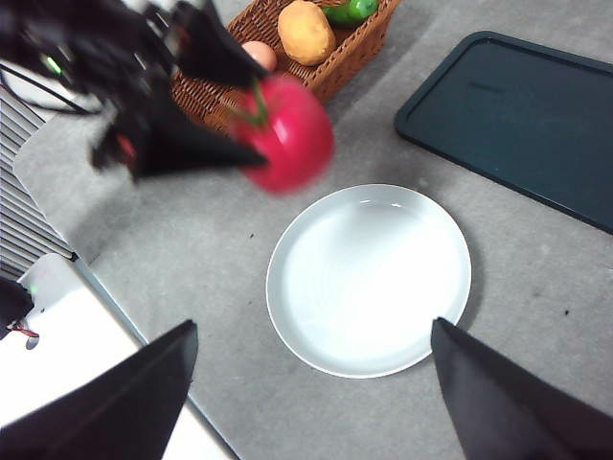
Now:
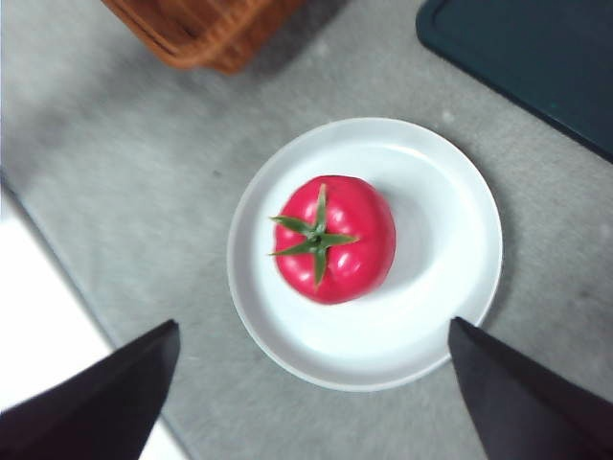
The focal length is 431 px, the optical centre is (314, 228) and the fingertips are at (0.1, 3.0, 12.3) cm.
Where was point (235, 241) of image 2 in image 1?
[270, 281]
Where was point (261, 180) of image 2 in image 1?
[288, 235]
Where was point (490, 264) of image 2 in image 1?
[464, 278]
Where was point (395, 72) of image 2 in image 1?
[382, 155]
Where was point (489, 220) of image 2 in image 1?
[460, 248]
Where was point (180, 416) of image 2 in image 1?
[228, 426]
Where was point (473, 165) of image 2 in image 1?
[445, 211]
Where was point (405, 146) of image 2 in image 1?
[392, 201]
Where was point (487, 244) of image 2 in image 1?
[460, 265]
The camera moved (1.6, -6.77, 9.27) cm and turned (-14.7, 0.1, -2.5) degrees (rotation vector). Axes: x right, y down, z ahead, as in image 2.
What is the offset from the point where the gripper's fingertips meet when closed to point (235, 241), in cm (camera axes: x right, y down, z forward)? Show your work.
Same point in image 1: (270, 281)
Lens distortion: small
Corrected for the turn = (270, 281) rotated by (14.7, -0.1, 2.5) degrees = (269, 168)
Parallax in y = 168 − 241 = -73 px
Pixels from centre = 168 − 228 = -60 px
Depth = (focal length × move down − pixels from centre × move ahead) ÷ parallax = (431 × (-6.77) − (-60) × 9.27) ÷ (-73) = (-2917.87 − (-556.2)) ÷ (-73) = -2361.67 ÷ (-73) = 32.4 cm
Right of the camera = (x − centre x) × depth ÷ focal length = (235 − 314) × 32.4 ÷ 431 = -5.9 cm
Down from the camera = (y − centre y) × depth ÷ focal length = (241 − 228) × 32.4 ÷ 431 = 1.0 cm
Offset = (right, down, depth) − fingertips = (-5.9, 1.0, 32.4) − (0.1, 3.0, 12.3) = (-6.0, -2.0, 20.1) cm
Between the fingers? no
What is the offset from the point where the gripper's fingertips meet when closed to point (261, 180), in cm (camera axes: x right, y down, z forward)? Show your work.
Same point in image 1: (288, 235)
Lens distortion: small
Corrected for the turn = (288, 235) rotated by (14.7, -0.1, 2.5) degrees = (289, 121)
Parallax in y = 121 − 180 = -59 px
Pixels from centre = 121 − 228 = -107 px
Depth = (focal length × move down − pixels from centre × move ahead) ÷ parallax = (431 × (-6.77) − (-107) × 9.27) ÷ (-59) = (-2917.87 − (-991.89)) ÷ (-59) = -1925.98 ÷ (-59) = 32.6 cm
Right of the camera = (x − centre x) × depth ÷ focal length = (261 − 314) × 32.6 ÷ 431 = -4.0 cm
Down from the camera = (y − centre y) × depth ÷ focal length = (180 − 228) × 32.6 ÷ 431 = -3.6 cm
Offset = (right, down, depth) − fingertips = (-4.0, -3.6, 32.6) − (0.1, 3.0, 12.3) = (-4.1, -6.6, 20.3) cm
Between the fingers? no
